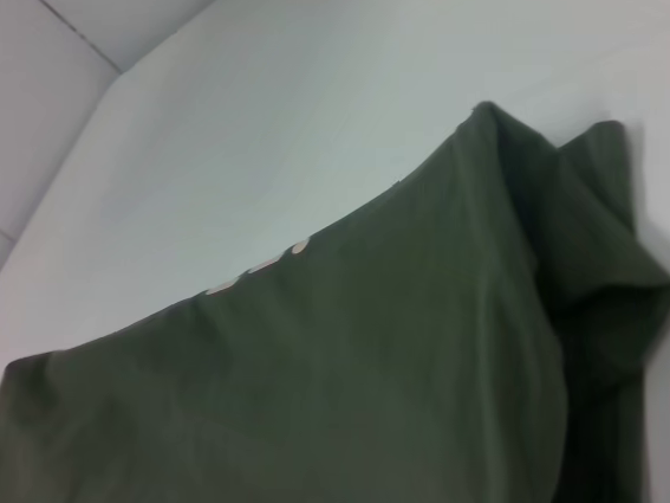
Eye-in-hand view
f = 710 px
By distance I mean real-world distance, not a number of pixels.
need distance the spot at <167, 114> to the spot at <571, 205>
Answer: 66.8 cm
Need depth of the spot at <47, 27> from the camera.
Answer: 116.4 cm
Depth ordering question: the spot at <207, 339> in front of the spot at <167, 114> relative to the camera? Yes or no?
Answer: Yes
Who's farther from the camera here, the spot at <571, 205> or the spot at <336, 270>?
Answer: The spot at <336, 270>
